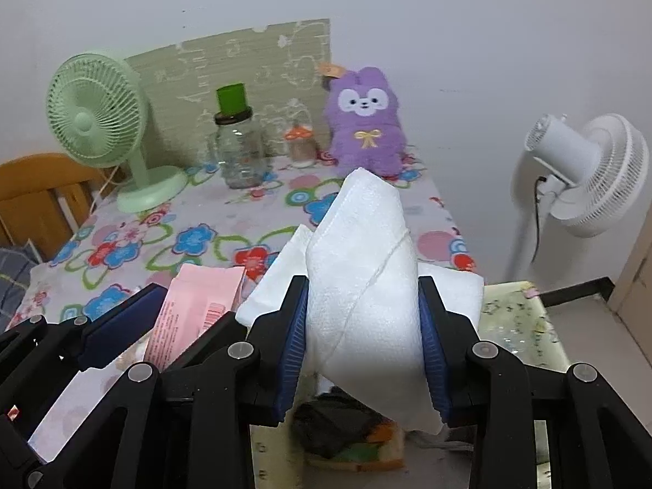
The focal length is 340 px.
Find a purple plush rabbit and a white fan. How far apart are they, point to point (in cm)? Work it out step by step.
Purple plush rabbit: pixel (363, 105), depth ≈ 59.5 cm
White fan: pixel (598, 165), depth ≈ 57.1 cm
Difference across the image ≈ 49.4 cm
Depth difference = 59.5 − 57.1 = 2.4 cm
Straight-line distance = √(difference across the image² + depth difference²) = √(49.4² + 2.4²) = 49.5 cm
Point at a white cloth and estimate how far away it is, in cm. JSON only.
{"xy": [363, 306], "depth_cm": 10.2}
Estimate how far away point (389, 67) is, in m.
0.658
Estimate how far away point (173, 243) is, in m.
0.471
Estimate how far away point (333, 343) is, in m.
0.101
